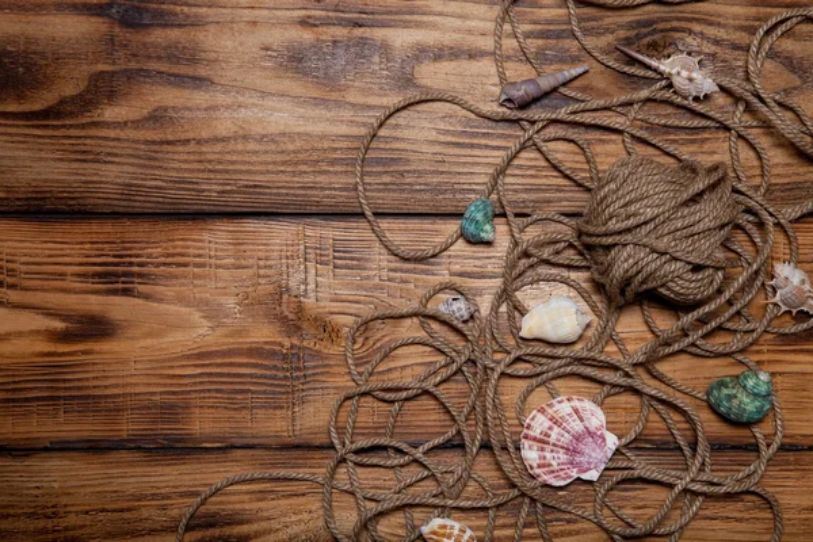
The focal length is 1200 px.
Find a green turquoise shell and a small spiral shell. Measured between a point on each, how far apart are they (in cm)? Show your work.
Green turquoise shell: pixel (741, 396), depth: about 64.7 cm
Small spiral shell: pixel (535, 87), depth: about 66.1 cm
Offset across the image: about 20.2 cm
Depth offset = 66.1 - 64.7 = 1.4 cm
Total distance = sqrt(offset across the image^2 + depth offset^2) = sqrt(20.2^2 + 1.4^2) = 20.2 cm
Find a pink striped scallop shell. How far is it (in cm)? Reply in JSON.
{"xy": [567, 441], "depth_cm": 64.4}
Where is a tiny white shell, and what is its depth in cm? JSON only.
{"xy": [554, 321], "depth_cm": 65.1}
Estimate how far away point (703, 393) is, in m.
0.663
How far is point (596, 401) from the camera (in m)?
0.659
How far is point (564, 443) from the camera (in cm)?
64.4
